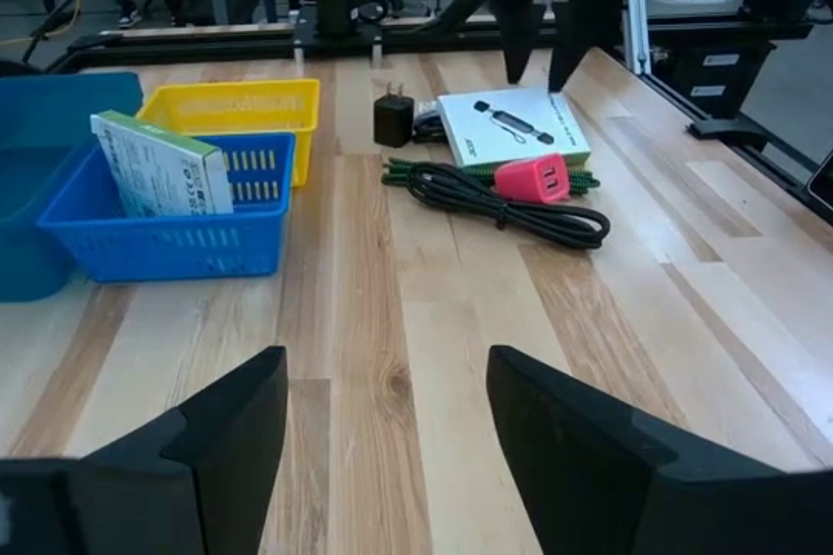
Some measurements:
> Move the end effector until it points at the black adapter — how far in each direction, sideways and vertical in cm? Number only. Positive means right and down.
(+3.1, -5.0)
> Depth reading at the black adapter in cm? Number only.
46.1
